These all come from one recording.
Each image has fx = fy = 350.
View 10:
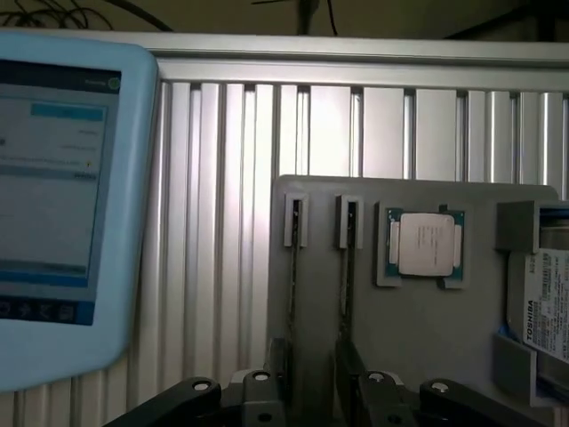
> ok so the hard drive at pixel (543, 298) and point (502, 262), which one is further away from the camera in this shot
Point (502, 262)
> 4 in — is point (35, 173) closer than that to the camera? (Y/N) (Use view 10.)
N
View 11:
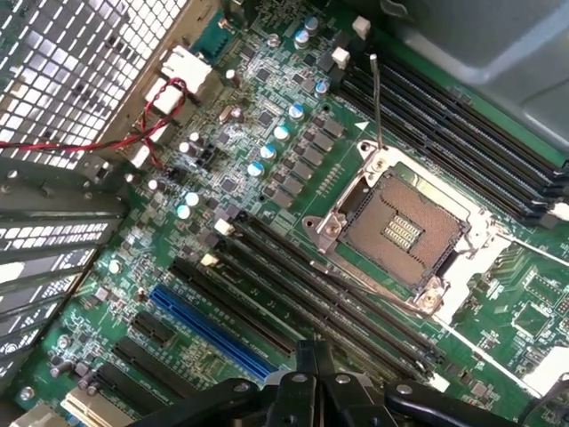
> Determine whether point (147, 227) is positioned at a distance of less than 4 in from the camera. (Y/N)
N
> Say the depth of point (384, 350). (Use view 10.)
9.8 in
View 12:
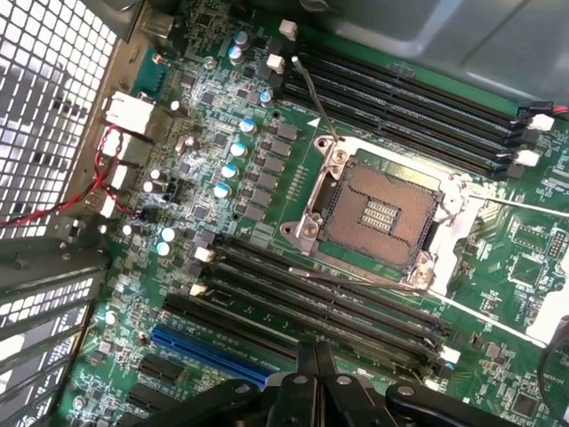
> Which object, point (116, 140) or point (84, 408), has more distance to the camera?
Point (84, 408)
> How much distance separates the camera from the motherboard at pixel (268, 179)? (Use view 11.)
8.4 in
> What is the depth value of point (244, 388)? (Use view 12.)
3.9 in
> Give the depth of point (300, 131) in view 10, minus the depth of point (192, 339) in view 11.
1.7 in
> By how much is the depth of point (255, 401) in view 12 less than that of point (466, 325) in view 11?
4.4 in
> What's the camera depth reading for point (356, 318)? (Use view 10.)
9.8 in
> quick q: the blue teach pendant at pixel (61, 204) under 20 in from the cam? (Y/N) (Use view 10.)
Y
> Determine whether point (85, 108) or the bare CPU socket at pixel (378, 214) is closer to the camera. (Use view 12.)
Point (85, 108)
